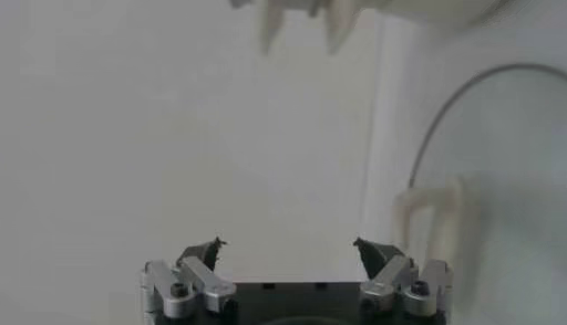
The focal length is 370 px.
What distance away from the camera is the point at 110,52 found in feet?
1.902

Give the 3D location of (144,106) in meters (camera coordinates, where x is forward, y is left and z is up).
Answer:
(0.595, 0.231, 0.092)

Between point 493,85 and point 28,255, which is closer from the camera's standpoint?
point 493,85

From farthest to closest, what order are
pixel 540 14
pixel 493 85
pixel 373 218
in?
pixel 373 218 > pixel 493 85 > pixel 540 14

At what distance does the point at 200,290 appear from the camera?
0.519ft

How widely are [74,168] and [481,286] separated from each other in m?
0.599

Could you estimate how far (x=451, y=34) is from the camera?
36.7cm

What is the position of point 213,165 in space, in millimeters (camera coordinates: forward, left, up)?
(615, 120, -5)

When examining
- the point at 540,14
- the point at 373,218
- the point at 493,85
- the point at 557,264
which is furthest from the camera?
the point at 373,218

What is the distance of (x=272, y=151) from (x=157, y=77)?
0.742 feet

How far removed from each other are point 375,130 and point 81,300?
1.920 ft

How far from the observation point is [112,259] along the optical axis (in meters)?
0.620

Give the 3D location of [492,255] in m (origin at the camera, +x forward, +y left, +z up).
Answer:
(0.270, -0.152, -0.068)

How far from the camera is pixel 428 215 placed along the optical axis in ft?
1.268

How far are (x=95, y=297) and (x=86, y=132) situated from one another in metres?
0.292

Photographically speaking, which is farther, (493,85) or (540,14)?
(493,85)

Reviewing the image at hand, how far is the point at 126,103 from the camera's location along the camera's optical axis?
23.29 inches

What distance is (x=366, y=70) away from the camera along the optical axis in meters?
0.613

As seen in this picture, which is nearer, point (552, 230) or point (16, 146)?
point (552, 230)

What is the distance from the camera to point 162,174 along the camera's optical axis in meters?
0.610

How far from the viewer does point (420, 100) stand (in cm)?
43.0

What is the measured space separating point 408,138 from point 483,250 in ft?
0.647

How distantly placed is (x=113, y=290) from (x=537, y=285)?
624 millimetres
